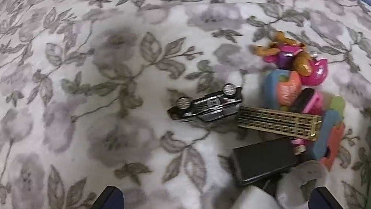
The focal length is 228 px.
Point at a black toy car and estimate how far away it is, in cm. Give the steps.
Location: (206, 107)
Edges: (170, 117), (242, 96)
Span in pixels = √((242 − 170)² + (117 − 96)²) = 75 px
Real span ≈ 6.9 cm
Depth = focal length × real span ÷ span in pixels = 228 × 6.9 ÷ 75 = 21.0 cm
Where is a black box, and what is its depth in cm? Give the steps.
Location: (262, 161)
Edges: (259, 142), (268, 179)
Span in pixels = √((268 − 259)² + (179 − 142)²) = 38 px
Real span ≈ 3.1 cm
Depth = focal length × real span ÷ span in pixels = 228 × 3.1 ÷ 38 = 18.6 cm
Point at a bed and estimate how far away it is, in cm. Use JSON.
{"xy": [75, 77], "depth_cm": 23.5}
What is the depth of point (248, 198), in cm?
18.1
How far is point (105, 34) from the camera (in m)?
0.26
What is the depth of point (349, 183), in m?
0.22
